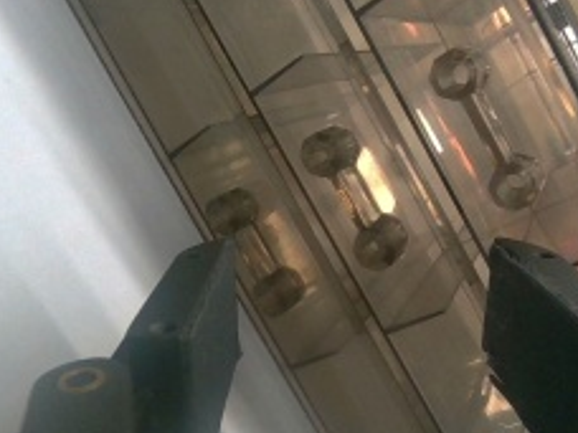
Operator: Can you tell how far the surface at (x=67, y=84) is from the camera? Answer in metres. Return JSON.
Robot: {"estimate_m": 0.150}
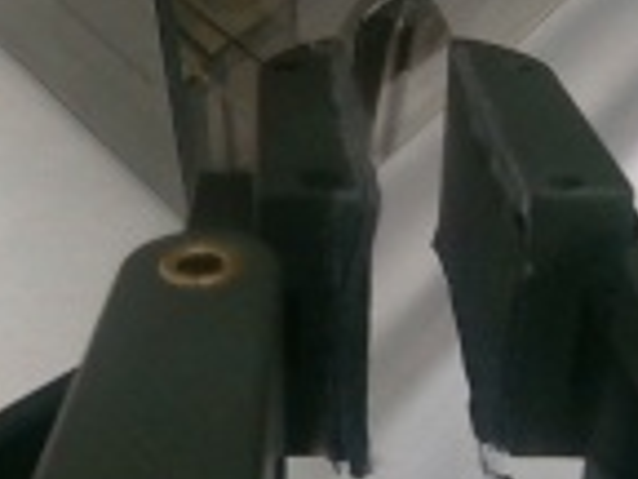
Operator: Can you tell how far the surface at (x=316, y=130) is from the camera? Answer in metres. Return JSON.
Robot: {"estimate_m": 0.088}
